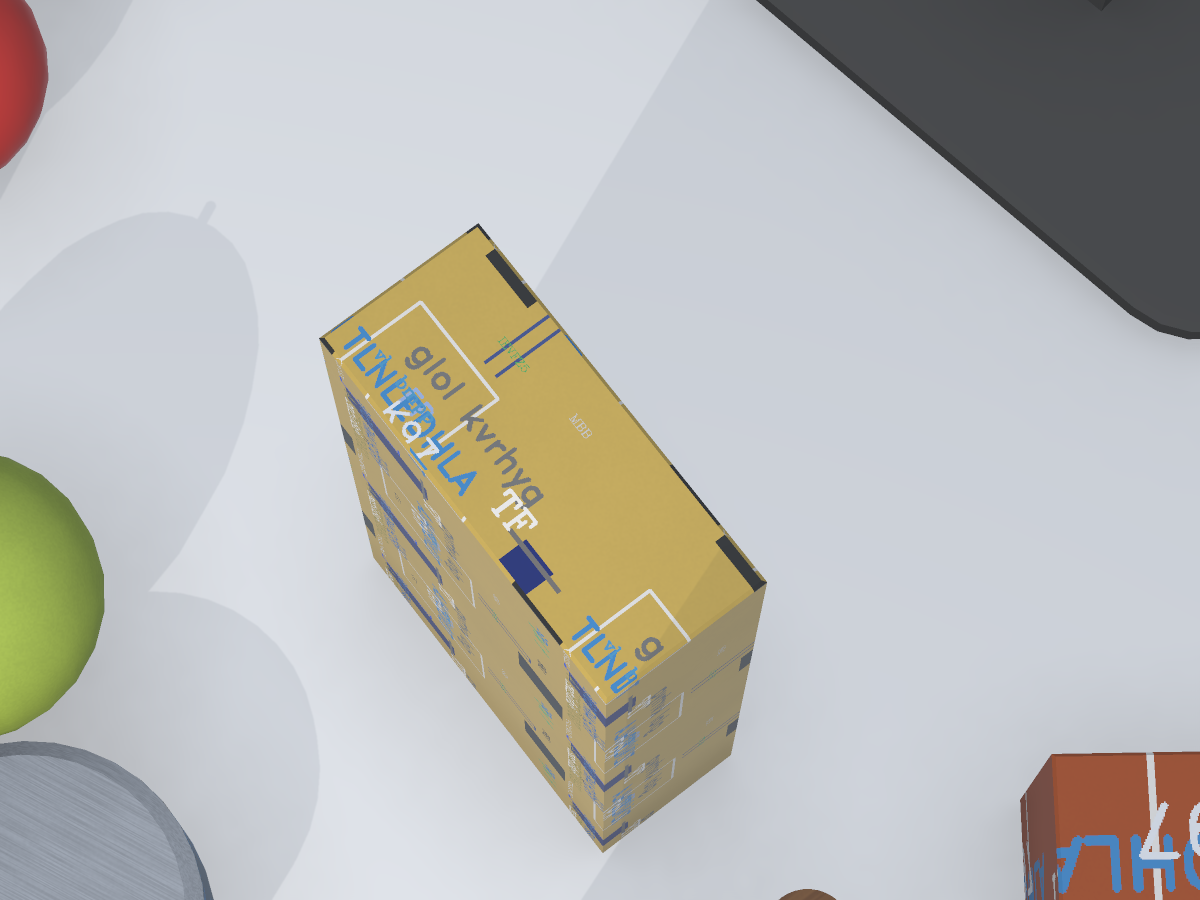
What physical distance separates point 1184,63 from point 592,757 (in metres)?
0.27

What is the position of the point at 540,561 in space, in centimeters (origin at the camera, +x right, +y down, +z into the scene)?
(-1.2, 2.2, 68.1)

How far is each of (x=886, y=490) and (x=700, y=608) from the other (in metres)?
0.20

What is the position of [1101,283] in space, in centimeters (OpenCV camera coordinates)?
(12.6, -4.2, 88.2)

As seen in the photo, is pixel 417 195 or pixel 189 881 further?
pixel 417 195

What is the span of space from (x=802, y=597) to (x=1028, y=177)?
0.12m

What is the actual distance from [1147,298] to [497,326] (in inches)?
9.53

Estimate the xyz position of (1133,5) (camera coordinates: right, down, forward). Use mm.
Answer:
(136, -114, 898)

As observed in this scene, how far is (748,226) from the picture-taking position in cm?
89.3

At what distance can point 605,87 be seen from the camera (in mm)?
903

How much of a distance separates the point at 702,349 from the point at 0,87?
0.607 feet

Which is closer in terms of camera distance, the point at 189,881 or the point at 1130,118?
the point at 189,881

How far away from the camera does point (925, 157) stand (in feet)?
2.95

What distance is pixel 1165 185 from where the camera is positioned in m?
0.89

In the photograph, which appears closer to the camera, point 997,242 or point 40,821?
point 40,821

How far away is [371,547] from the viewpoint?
85.7 cm

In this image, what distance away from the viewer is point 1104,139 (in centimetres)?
88.9

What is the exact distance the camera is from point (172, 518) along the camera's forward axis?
0.87 meters

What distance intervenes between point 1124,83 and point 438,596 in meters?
0.23

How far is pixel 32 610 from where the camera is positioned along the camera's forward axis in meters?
0.81

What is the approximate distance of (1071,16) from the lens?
2.945 ft
